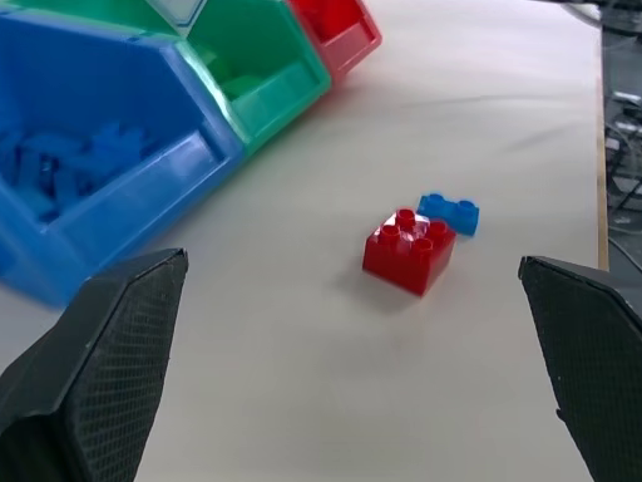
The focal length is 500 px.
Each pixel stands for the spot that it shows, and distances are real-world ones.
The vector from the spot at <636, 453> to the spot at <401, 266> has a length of 15.3 cm.
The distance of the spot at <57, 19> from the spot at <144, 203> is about 13.6 cm.
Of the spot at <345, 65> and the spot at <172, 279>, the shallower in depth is the spot at <172, 279>.
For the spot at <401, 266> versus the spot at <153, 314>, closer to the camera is the spot at <153, 314>.
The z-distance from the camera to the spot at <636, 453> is 6.6 cm.
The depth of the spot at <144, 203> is 20.5 cm.
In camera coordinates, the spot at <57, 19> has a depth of 26.0 cm.
